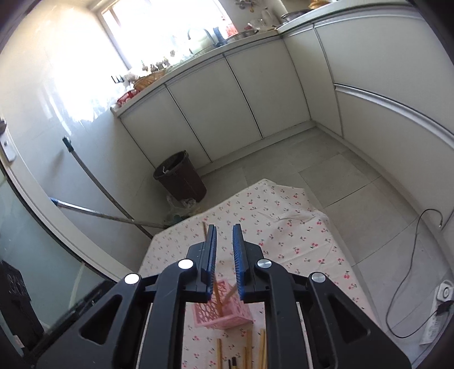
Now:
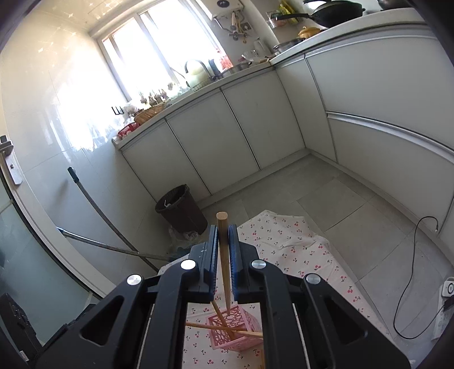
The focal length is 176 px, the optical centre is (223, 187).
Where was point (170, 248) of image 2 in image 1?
[167, 216]
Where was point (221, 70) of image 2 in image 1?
[226, 37]
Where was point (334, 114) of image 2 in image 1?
[342, 87]
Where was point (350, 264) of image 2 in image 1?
[349, 245]
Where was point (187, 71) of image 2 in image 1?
[190, 38]
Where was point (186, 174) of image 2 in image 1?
[186, 141]
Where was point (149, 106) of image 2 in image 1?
[150, 72]
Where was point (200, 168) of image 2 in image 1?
[201, 134]
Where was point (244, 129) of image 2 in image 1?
[248, 95]
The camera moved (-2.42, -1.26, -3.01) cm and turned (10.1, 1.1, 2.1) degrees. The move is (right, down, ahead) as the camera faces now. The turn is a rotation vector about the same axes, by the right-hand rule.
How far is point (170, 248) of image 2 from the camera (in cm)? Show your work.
In image 1: (167, 216)
Lens distortion: too large to triangulate
Estimated depth ≈ 106.1 cm
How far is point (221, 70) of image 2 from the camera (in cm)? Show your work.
In image 1: (226, 37)
Lens distortion: too large to triangulate
Estimated depth ≈ 139.3 cm
